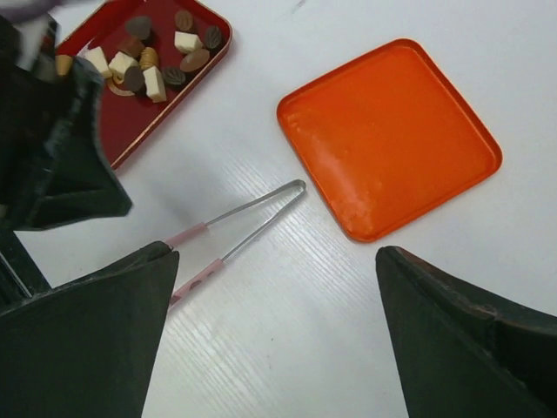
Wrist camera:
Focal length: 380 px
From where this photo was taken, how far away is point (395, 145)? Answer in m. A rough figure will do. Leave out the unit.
0.40
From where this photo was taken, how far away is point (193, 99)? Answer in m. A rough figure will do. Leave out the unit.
0.44
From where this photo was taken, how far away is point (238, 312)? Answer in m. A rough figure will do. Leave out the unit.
0.37
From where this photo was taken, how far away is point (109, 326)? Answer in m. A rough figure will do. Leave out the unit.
0.09
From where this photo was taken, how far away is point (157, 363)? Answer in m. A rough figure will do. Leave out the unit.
0.36
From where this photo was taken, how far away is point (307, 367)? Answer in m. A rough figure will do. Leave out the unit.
0.35
